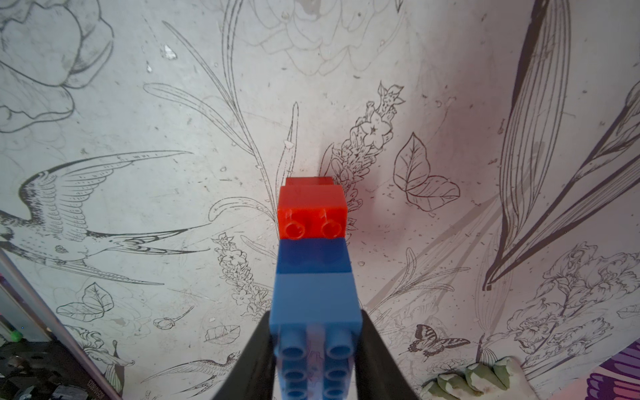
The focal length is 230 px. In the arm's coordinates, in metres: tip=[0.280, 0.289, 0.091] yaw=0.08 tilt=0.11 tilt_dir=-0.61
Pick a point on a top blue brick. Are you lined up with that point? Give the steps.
Top blue brick: at (315, 297)
Spot straight below the gripper: (315, 324)
Offset right in the image ≈ -0.001 m
Offset up in the image ≈ 0.018 m
Image right, in the arm's axes = (cos(yaw), sin(yaw)) = (cos(0.08), sin(0.08)) = (0.997, 0.080)
Image up, in the arm's axes = (-sin(yaw), cos(yaw)) = (-0.080, 0.997)
Move = offset right × image right + offset up × image up = -0.001 × (0.997, 0.080) + 0.018 × (-0.080, 0.997) = (-0.002, 0.018) m
Goal = tip + move = (0.280, 0.289) + (-0.002, 0.018) = (0.278, 0.307) m
Length of the move = √((-0.002)² + 0.018²) = 0.018 m
Lined up (within 0.02 m)? 0.018 < 0.02, so yes
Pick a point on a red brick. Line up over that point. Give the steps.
Red brick: at (312, 214)
Spot straight below the gripper: (315, 324)
Offset right in the image ≈ 0.001 m
Offset up in the image ≈ 0.033 m
Image right, in the arm's axes = (cos(yaw), sin(yaw)) = (cos(0.08), sin(0.08)) = (0.997, 0.080)
Image up, in the arm's axes = (-sin(yaw), cos(yaw)) = (-0.080, 0.997)
Move = offset right × image right + offset up × image up = 0.001 × (0.997, 0.080) + 0.033 × (-0.080, 0.997) = (-0.002, 0.033) m
Goal = tip + move = (0.280, 0.289) + (-0.002, 0.033) = (0.278, 0.322) m
Length of the move = √((-0.002)² + 0.033²) = 0.033 m
Lined up to begin with (within 0.02 m)? 0.033 ≥ 0.02, so no
